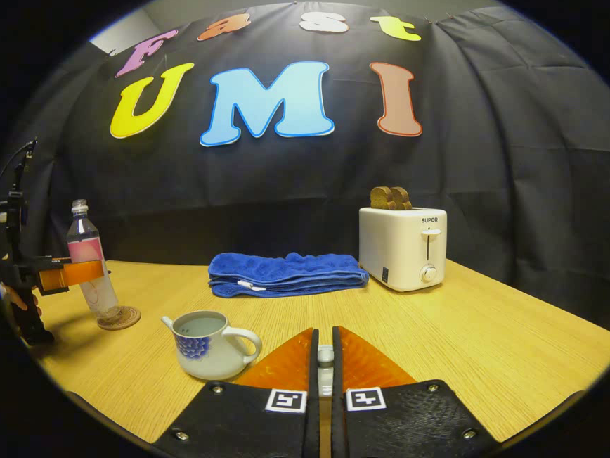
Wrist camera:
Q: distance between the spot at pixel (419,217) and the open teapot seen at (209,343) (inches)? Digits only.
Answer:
14.4
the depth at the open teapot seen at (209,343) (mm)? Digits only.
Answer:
161
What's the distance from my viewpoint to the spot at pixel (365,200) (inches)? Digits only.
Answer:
23.7
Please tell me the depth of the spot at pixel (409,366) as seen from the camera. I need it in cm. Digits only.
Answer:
17.4
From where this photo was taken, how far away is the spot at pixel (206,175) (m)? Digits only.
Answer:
0.575
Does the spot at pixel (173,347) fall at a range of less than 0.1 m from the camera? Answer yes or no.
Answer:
no
